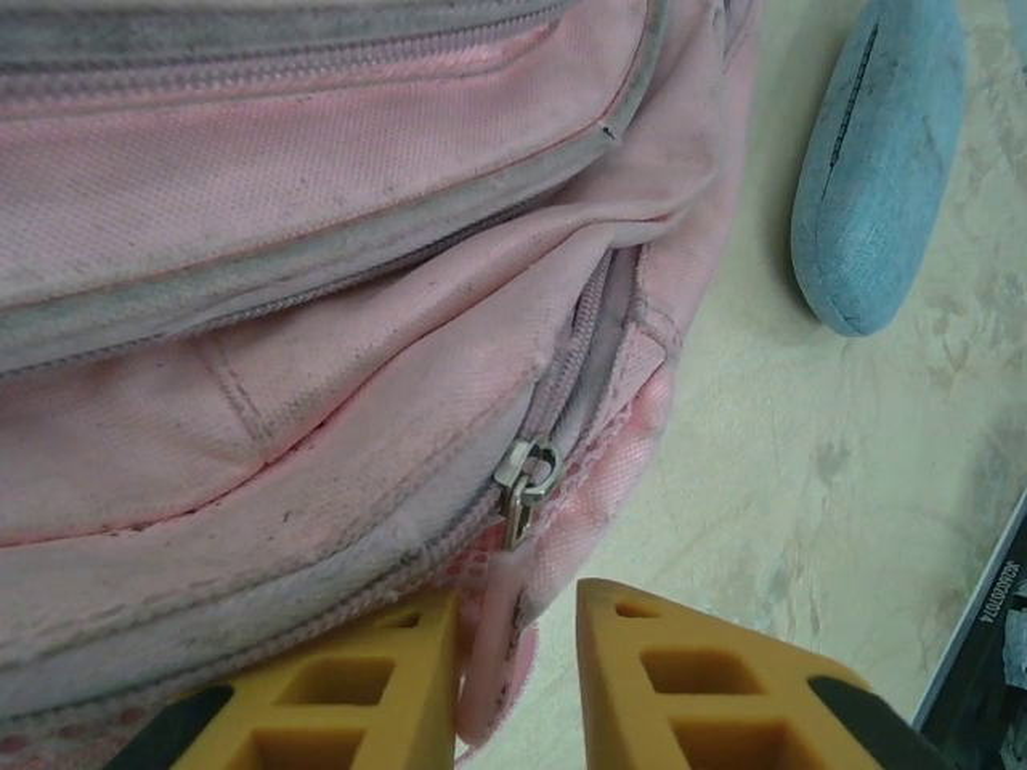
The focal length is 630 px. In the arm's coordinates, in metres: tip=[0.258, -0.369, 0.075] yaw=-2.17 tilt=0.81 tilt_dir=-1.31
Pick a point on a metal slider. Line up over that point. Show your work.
Metal slider: pixel (522, 478)
Going straight down, the gripper lands at: (521, 618)
Offset right in the picture: about -0.008 m
Offset up in the picture: about 0.020 m
Picture right, in the arm's axes = (cos(yaw), sin(yaw)) = (cos(-2.17), sin(-2.17)) = (-0.564, -0.826)
Picture up, in the arm's axes = (-sin(yaw), cos(yaw)) = (0.826, -0.564)
Move = offset right * picture right + offset up * picture up = -0.008 * (-0.564, -0.826) + 0.020 * (0.826, -0.564) = (0.021, -0.005) m
Target = tip + move = (0.258, -0.369) + (0.021, -0.005) = (0.279, -0.374) m
Distance to move = sqrt(0.021^2 + (-0.005)^2) = 0.022 m
Lined up to begin with (within 0.02 m)? 0.022 >= 0.02, so no
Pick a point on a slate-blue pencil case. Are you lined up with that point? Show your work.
Slate-blue pencil case: pixel (881, 161)
Going straight down, the gripper lands at: (521, 618)
Offset right in the picture: about 0.166 m
Offset up in the picture: about 0.126 m
Picture right, in the arm's axes = (cos(yaw), sin(yaw)) = (cos(-2.17), sin(-2.17)) = (-0.564, -0.826)
Picture up, in the arm's axes = (-sin(yaw), cos(yaw)) = (0.826, -0.564)
Move = offset right * picture right + offset up * picture up = 0.166 * (-0.564, -0.826) + 0.126 * (0.826, -0.564) = (0.010, -0.208) m
Target = tip + move = (0.258, -0.369) + (0.010, -0.208) = (0.268, -0.577) m
Distance to move = sqrt(0.010^2 + (-0.208)^2) = 0.208 m
Lined up (within 0.02 m)? 0.208 >= 0.02, so no
